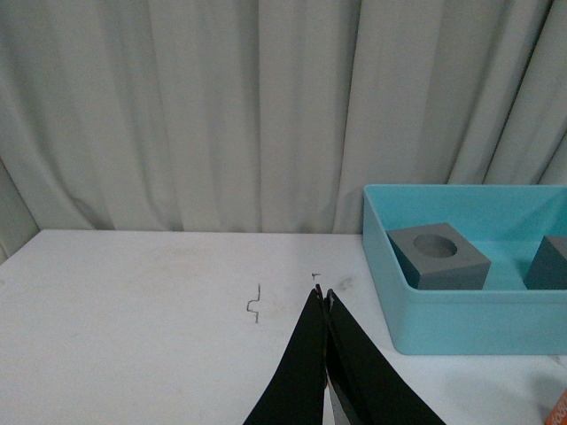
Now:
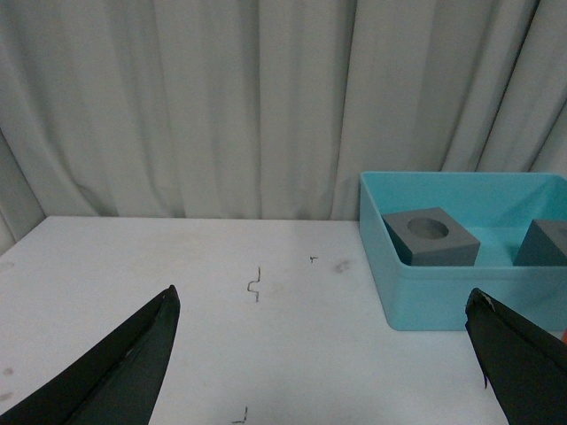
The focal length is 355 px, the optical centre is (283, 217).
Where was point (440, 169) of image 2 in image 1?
[446, 181]
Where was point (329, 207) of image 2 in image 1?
[331, 220]
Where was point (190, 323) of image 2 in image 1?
[186, 346]
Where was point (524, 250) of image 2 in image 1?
[536, 268]
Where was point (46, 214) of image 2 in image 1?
[40, 228]
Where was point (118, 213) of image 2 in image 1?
[114, 227]
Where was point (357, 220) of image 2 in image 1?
[360, 233]
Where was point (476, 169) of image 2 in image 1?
[483, 181]
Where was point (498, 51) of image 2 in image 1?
[507, 61]
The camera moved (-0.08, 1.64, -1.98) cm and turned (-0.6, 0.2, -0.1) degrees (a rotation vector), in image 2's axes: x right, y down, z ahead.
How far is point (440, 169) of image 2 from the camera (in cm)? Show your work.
In image 1: (446, 181)
Lens distortion: small
Corrected for the turn = (446, 181) rotated by (0.6, -0.2, 0.1) degrees = (445, 178)
Shift in y = 178 - 169 = 9 px, too small to triangulate
Depth by eye ≈ 56.5 cm
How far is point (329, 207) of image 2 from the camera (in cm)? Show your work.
In image 1: (331, 220)
Lens distortion: small
Corrected for the turn = (331, 220) rotated by (0.6, -0.2, 0.1) degrees = (330, 216)
Shift in y = 216 - 207 = 9 px, too small to triangulate
Depth by eye ≈ 60.8 cm
